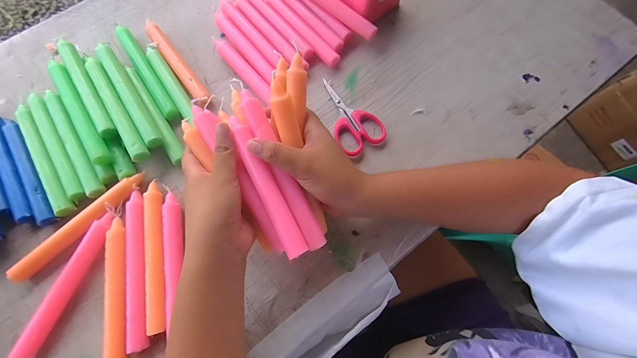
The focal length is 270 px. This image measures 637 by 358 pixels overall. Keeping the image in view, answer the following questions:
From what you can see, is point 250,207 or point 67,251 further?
point 67,251

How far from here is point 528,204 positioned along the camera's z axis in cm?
26.5

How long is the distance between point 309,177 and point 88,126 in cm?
28.7

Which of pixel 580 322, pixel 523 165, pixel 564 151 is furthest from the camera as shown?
pixel 564 151

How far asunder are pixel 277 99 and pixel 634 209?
0.298 metres

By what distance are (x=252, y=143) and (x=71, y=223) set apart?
0.237 m

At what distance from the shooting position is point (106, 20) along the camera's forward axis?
1.327ft

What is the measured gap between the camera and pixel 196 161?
0.272 meters

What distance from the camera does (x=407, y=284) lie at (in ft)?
1.463

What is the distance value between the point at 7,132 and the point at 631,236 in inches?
25.54

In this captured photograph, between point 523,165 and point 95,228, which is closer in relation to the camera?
point 523,165

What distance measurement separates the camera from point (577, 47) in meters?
0.372

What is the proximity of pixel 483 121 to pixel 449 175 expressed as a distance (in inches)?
5.03

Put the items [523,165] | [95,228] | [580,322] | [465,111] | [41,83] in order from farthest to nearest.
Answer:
1. [41,83]
2. [465,111]
3. [95,228]
4. [523,165]
5. [580,322]

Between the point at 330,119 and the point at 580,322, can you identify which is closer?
the point at 580,322

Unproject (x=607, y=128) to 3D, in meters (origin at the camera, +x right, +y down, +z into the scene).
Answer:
(1.102, -0.192, 1.028)

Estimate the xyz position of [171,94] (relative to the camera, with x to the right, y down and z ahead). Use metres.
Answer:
(-0.191, -0.110, 0.352)

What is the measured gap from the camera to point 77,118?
330mm

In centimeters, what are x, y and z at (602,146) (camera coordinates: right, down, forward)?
(112.5, -13.1, 106.9)

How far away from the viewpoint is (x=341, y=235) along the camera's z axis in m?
0.308

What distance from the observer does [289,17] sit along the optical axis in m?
0.382

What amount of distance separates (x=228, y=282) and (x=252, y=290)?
7.3cm

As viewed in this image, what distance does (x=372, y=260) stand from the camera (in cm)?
30.0
